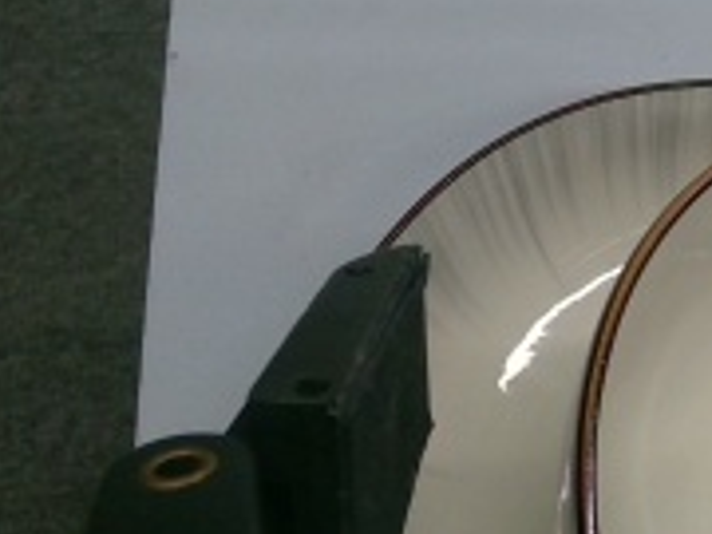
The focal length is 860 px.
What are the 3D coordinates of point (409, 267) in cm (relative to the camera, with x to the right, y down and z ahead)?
(0.6, 0.0, 9.7)

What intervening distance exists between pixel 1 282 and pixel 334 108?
71.7 centimetres

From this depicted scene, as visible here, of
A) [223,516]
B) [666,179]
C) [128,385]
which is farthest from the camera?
[128,385]

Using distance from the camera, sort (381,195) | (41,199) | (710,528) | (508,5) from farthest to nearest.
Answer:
(41,199) > (508,5) > (381,195) > (710,528)

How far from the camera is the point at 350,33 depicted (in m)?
0.212

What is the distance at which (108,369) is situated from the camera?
80.8cm

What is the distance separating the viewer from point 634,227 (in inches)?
6.77

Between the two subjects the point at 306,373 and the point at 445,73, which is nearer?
the point at 306,373

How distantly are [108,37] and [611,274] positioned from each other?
89.1 cm

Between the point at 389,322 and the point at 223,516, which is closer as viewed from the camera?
the point at 223,516

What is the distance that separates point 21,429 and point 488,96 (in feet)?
2.244

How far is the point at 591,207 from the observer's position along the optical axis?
169mm

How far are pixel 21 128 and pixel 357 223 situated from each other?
810 millimetres

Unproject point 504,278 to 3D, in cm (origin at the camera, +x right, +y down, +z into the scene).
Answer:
(2.9, 0.2, 16.4)

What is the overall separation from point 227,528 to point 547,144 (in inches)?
4.55

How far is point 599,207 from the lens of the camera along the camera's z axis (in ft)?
0.554

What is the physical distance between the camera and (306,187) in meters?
0.193

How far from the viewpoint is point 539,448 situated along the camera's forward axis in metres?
0.158

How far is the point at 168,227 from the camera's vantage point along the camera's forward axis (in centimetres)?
18.9

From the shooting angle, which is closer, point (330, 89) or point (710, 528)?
point (710, 528)

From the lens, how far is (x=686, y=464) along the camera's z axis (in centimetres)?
15.5

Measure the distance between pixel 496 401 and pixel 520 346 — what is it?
0.012 meters

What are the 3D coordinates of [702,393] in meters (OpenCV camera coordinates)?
(0.067, 0.025, 0.159)
